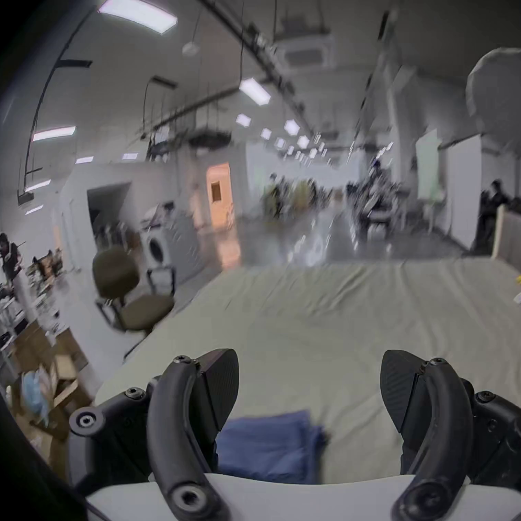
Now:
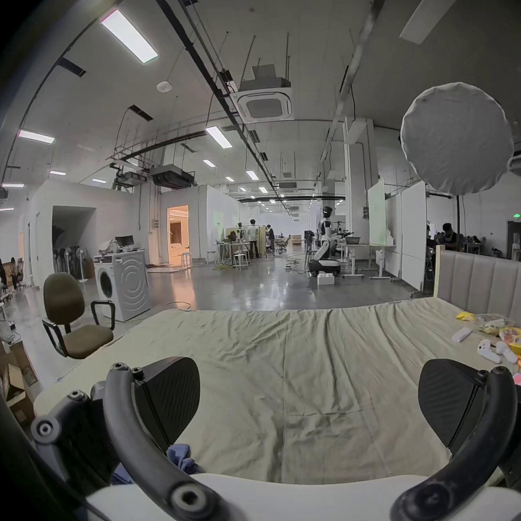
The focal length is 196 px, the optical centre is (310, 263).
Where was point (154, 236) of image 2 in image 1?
[196, 199]
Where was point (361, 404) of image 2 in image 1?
[454, 352]
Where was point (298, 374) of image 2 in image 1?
[394, 324]
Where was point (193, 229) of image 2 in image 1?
[234, 187]
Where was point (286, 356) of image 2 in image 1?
[376, 307]
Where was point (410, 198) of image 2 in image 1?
[462, 152]
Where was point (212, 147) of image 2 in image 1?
[246, 103]
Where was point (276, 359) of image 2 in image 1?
[368, 310]
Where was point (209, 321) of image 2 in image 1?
[284, 274]
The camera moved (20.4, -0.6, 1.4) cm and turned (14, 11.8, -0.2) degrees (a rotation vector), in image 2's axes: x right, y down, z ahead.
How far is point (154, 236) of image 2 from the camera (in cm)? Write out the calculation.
Match in image 1: (196, 199)
Lens distortion: too large to triangulate
Estimated depth: about 590.9 cm
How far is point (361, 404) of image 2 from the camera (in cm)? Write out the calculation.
Match in image 1: (454, 352)
Lens distortion: too large to triangulate
Estimated depth: about 43.9 cm
